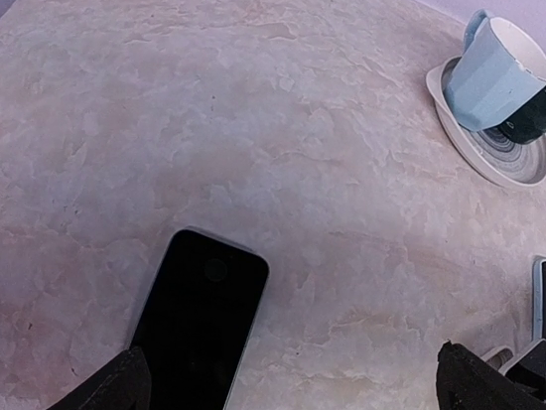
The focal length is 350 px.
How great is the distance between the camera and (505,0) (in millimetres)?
419

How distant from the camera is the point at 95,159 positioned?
0.25 metres

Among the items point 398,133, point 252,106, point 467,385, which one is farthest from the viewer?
point 398,133

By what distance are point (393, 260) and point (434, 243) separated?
1.88 inches

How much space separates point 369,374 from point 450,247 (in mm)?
136

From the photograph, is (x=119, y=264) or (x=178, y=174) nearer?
(x=119, y=264)

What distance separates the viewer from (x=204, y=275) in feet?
0.75

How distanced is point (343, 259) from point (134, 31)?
29.7 centimetres

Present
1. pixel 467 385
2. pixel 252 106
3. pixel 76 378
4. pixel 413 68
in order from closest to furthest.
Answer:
pixel 467 385 < pixel 76 378 < pixel 252 106 < pixel 413 68

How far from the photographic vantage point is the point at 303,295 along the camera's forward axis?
0.24 meters

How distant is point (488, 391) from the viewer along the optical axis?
0.204 feet

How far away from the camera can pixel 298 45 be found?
0.34 m

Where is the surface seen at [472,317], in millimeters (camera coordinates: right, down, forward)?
(175, 100, 265)

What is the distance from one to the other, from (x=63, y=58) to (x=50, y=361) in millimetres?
270

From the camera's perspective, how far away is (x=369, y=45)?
0.37 meters

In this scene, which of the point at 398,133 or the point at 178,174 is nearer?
the point at 178,174

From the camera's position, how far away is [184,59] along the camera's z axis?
0.31 metres

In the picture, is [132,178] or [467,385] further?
[132,178]

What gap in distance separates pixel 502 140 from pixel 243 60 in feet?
1.01

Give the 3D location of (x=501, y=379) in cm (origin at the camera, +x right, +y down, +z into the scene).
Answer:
(5.4, 4.3, 6.4)

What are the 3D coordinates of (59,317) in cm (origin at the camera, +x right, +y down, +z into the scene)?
(-14.7, 7.7, 20.2)

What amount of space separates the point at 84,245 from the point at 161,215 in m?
0.06

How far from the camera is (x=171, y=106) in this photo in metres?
0.28
